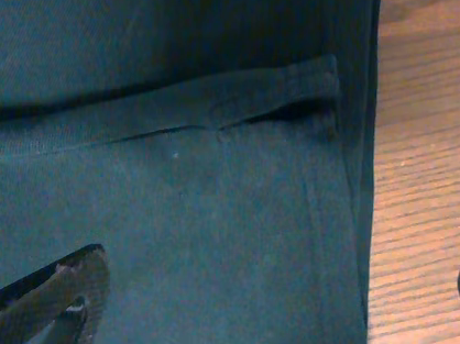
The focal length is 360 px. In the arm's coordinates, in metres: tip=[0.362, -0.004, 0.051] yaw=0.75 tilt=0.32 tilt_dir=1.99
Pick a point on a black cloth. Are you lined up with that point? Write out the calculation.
Black cloth: at (77, 29)
Where the gripper would land: (267, 207)
Offset right in the image ~ -0.074 m
Offset up in the image ~ 0.073 m
Image right, in the arm's axes = (cos(yaw), sin(yaw)) = (cos(0.75), sin(0.75)) = (0.732, 0.682)
Image up, in the arm's axes = (-sin(yaw), cos(yaw)) = (-0.682, 0.732)
Move = offset right * image right + offset up * image up = -0.074 * (0.732, 0.682) + 0.073 * (-0.682, 0.732) = (-0.104, 0.003) m
Target = tip + move = (0.362, -0.004) + (-0.104, 0.003) = (0.258, -0.001) m
Distance to move = sqrt((-0.104)**2 + 0.003**2) = 0.104 m
Lined up (within 0.02 m)? 0.104 >= 0.02, so no
